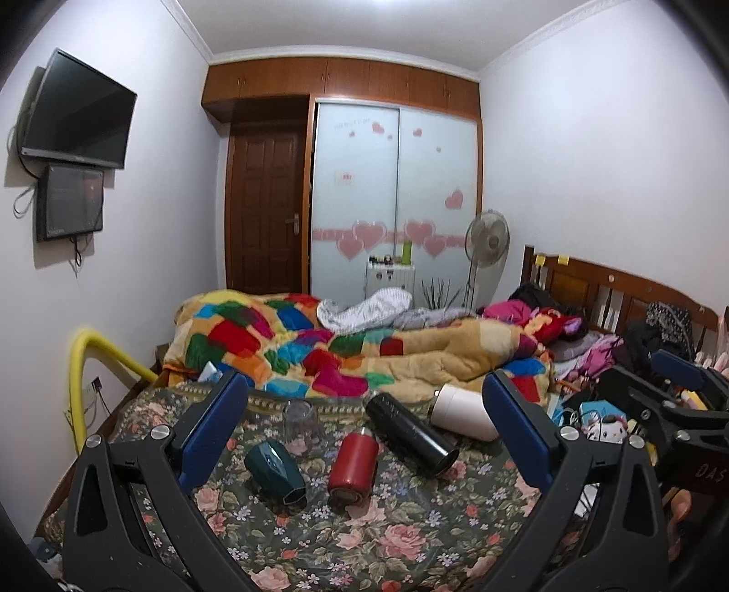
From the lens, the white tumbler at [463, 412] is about 0.437 m away.
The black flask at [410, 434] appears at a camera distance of 0.405 m.
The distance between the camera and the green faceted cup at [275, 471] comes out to 0.315 m.
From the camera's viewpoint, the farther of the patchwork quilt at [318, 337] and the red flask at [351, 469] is the patchwork quilt.
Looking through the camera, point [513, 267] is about 1.907 m away.
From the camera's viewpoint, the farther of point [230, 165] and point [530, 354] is point [230, 165].
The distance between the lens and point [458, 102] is 2.045 m.
